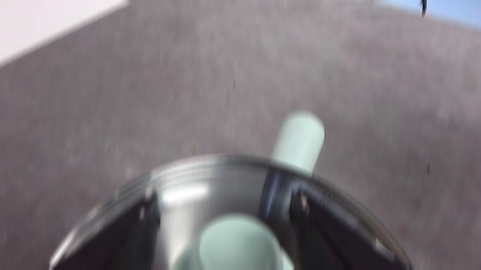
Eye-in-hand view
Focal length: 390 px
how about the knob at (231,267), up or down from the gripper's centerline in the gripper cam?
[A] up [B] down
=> [B]
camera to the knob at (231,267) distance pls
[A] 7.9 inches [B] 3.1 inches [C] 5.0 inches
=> [C]
